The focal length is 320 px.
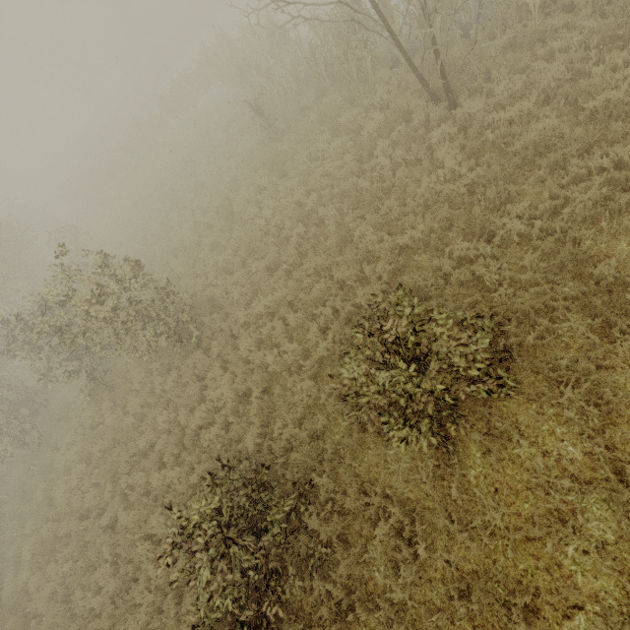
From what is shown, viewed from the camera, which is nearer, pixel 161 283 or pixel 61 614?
pixel 61 614

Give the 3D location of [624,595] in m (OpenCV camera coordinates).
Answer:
(3.61, 3.26, 3.67)

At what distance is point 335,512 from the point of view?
5.61 metres

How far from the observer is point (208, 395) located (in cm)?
882

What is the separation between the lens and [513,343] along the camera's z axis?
203 inches

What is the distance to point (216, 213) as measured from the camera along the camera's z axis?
13.1m

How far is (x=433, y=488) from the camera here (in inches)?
202

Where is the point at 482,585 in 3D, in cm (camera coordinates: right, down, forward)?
(226, 364, 424)

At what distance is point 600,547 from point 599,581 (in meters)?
0.43

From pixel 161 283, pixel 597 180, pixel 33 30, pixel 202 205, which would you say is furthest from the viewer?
pixel 33 30

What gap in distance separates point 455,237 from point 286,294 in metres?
4.38

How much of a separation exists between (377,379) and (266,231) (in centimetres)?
780

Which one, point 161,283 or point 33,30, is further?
point 33,30

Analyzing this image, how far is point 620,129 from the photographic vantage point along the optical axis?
5.40 m

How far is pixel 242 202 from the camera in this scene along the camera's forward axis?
11.5 m

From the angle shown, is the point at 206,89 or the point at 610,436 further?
the point at 206,89

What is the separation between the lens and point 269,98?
45.1 ft

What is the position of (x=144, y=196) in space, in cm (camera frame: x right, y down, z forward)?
(-1024, -711, 1889)

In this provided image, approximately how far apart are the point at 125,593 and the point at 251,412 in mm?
5310

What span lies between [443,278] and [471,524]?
4.28 meters

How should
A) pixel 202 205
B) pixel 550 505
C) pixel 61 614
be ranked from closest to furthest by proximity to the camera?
pixel 550 505, pixel 61 614, pixel 202 205

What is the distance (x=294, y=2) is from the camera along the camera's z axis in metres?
6.80
